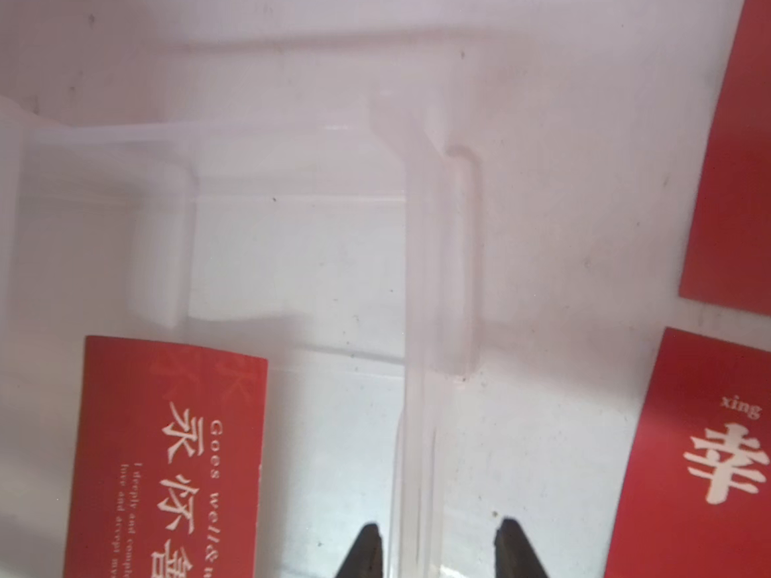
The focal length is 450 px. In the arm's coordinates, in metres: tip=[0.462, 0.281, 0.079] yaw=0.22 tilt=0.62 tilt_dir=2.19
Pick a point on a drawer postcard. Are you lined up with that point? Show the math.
Drawer postcard: at (172, 514)
Going straight down, the gripper lands at: (493, 466)
Gap right in the image ≈ -0.128 m
Gap up in the image ≈ -0.025 m
Image right, in the arm's axes = (cos(yaw), sin(yaw)) = (cos(0.22), sin(0.22)) = (0.976, 0.218)
Image up, in the arm's axes = (-sin(yaw), cos(yaw)) = (-0.218, 0.976)
Move = gap right × image right + gap up × image up = -0.128 × (0.976, 0.218) + (-0.025) × (-0.218, 0.976) = (-0.119, -0.052) m
New position = tip + move = (0.462, 0.281) + (-0.119, -0.052) = (0.343, 0.229) m
Distance to move = √((-0.119)² + (-0.052)²) = 0.130 m
Lined up (within 0.02 m)? 0.130 ≥ 0.02, so no
